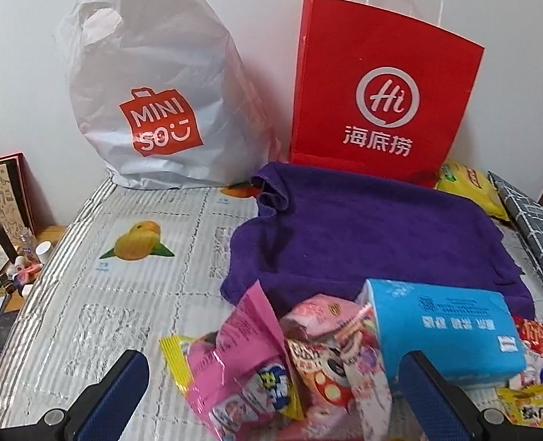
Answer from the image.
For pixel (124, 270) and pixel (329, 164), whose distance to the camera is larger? Looks like pixel (329, 164).
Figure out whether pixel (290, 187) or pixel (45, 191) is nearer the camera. Pixel (290, 187) is closer to the camera.
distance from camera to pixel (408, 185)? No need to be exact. Depth: 0.40 m.
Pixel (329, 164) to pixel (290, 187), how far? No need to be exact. It's about 0.06 m.
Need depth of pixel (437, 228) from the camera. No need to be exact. 0.38 m from the camera.
